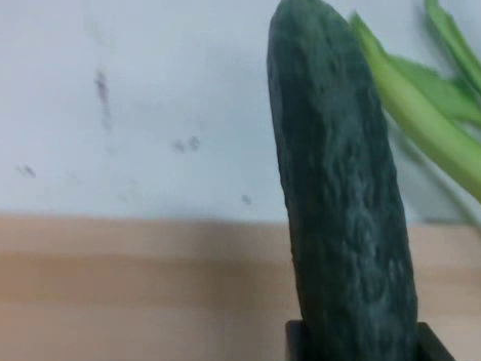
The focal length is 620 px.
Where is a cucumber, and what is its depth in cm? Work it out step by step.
Pixel: (352, 259)
Edge pixels: (289, 233), (404, 215)
Apparent size = sqrt((404 - 289)**2 + (233 - 215)**2) = 116 px
Real size ~ 2.9 cm
Distance from the camera = focal length * real size / apparent size = 620 * 2.9 / 116 = 15.5 cm
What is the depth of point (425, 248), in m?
0.293
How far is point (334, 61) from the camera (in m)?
0.152
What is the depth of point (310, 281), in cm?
15.0
